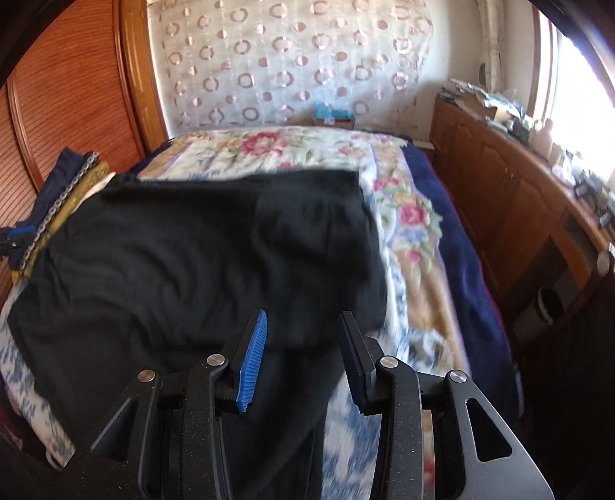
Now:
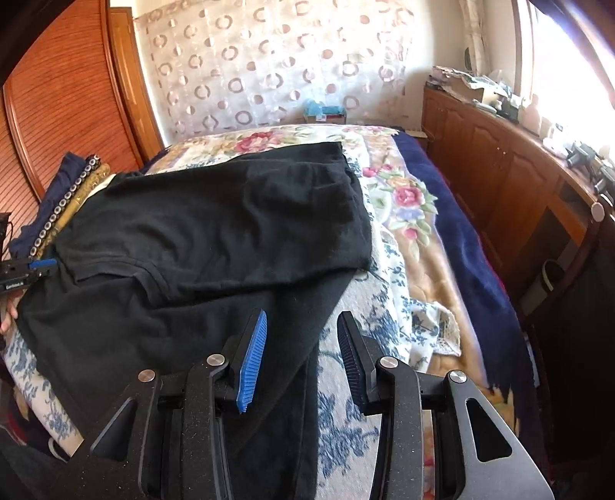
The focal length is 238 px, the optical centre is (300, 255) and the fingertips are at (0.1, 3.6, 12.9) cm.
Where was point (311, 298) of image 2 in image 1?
[322, 363]
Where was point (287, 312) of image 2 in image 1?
[296, 374]
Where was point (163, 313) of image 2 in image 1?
[166, 359]
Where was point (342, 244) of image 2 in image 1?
[357, 309]
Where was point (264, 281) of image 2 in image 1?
[275, 340]
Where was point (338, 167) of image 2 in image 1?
[357, 200]
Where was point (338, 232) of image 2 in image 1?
[353, 292]
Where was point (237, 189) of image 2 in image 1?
[247, 217]
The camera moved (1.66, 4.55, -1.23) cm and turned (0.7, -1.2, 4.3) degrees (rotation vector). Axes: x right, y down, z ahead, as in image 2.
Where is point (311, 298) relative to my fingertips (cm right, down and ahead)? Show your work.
Same point in image 1: (322, 363)
Lens distortion: too large to triangulate
Estimated depth ≈ 16.3 cm
Right of the camera = (x - centre x) · depth / focal length = (311 - 300) · 16.3 / 238 = 0.8 cm
Down from the camera = (y - centre y) · depth / focal length = (298 - 255) · 16.3 / 238 = 2.9 cm
From the fingertips = (right, down, depth) - fingertips = (0.8, 2.9, 16.3) - (0.1, 3.6, 12.9) = (0.7, -0.7, 3.4) cm
If I closed now, would that point be between the fingertips? no
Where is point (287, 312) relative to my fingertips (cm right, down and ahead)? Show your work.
Same point in image 1: (296, 374)
Lens distortion: too large to triangulate
Estimated depth ≈ 15.9 cm
Right of the camera = (x - centre x) · depth / focal length = (287 - 300) · 15.9 / 238 = -0.9 cm
Down from the camera = (y - centre y) · depth / focal length = (312 - 255) · 15.9 / 238 = 3.8 cm
From the fingertips = (right, down, depth) - fingertips = (-0.9, 3.8, 15.9) - (0.1, 3.6, 12.9) = (-1.0, 0.2, 3.0) cm
If I closed now, would that point be between the fingertips? no
